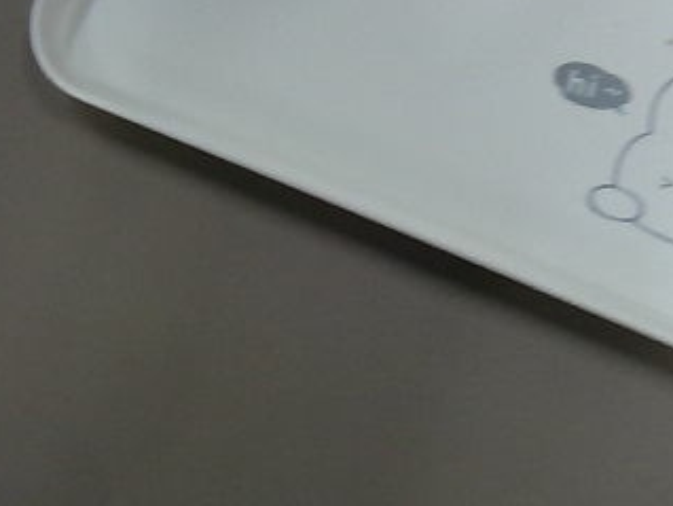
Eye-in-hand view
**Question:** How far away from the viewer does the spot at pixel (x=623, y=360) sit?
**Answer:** Approx. 33.5 centimetres.

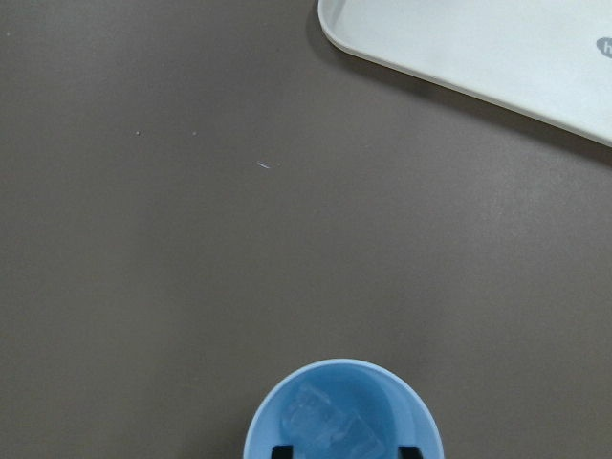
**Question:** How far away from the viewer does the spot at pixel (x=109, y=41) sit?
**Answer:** Approx. 31.1 centimetres.

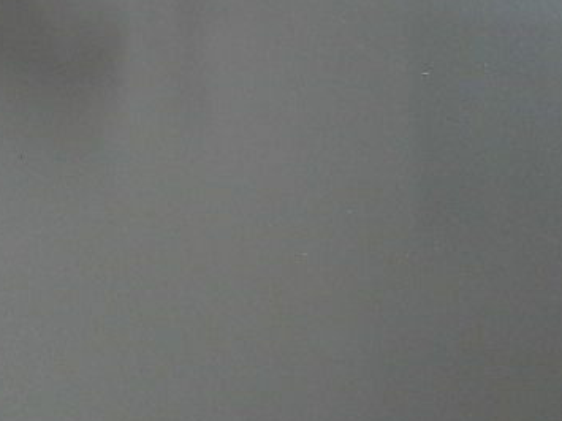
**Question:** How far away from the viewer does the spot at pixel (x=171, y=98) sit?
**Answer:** Approx. 35.1 centimetres.

